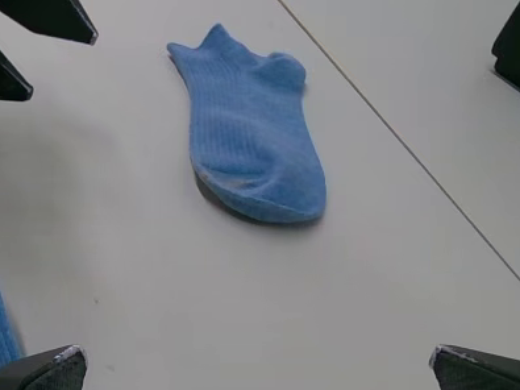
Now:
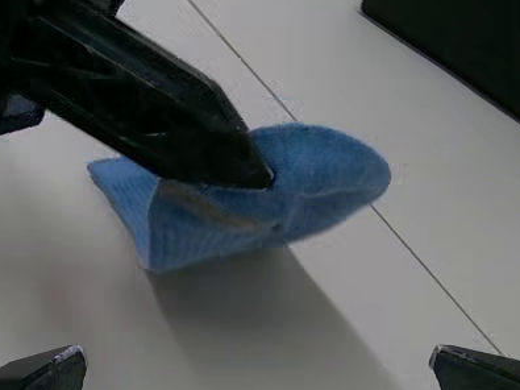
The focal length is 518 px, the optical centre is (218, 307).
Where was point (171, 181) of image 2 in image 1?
moved
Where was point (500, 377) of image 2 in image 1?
on the gripper
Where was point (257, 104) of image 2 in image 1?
[391, 160]
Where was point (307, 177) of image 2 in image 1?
moved
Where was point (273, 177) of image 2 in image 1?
moved
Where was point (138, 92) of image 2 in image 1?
moved
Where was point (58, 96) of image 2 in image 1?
moved
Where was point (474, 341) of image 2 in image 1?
out of view
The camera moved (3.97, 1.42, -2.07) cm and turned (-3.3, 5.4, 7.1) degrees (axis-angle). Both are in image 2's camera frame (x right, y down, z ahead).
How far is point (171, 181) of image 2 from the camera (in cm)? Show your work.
Same point in image 1: it moved, so can't triangulate
Estimated depth ≈ 14.9 cm
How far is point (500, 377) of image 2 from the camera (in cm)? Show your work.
Same point in image 1: it moves with the camera, so can't triangulate
Estimated depth ≈ 8.0 cm
